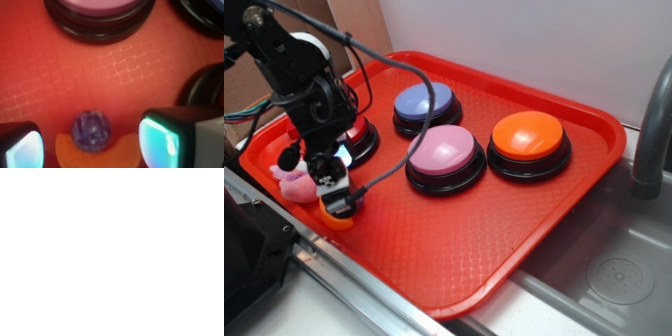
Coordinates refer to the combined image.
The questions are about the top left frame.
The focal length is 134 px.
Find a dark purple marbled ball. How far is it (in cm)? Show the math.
Location: (91, 130)
Opposite edges: (91, 110), (91, 152)
Apparent size = 152 − 110 = 42 px
Actual size ≈ 2.4 cm
Depth = focal length × actual size / apparent size = 134 × 2.4 / 42 = 7.7 cm
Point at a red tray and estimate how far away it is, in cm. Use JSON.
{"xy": [51, 75], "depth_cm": 10.1}
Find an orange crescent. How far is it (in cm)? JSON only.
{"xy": [99, 162], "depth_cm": 8.2}
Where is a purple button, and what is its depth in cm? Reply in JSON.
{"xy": [99, 7], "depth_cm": 7.3}
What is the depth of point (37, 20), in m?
0.106
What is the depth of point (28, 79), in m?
0.101
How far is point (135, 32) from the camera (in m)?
0.101
